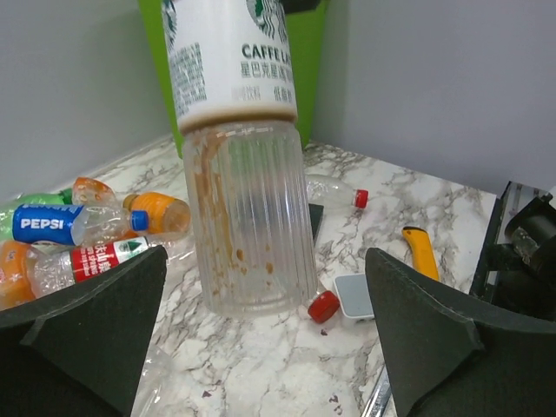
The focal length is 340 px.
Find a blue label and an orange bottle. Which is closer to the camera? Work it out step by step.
Blue label: pixel (37, 221), depth ~ 45.5 cm
Orange bottle: pixel (168, 212), depth ~ 51.8 cm
Compare the depths: 45.5 < 51.8
Closer: blue label
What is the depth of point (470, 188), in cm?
67.3
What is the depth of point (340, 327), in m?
0.428
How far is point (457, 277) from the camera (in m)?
0.493
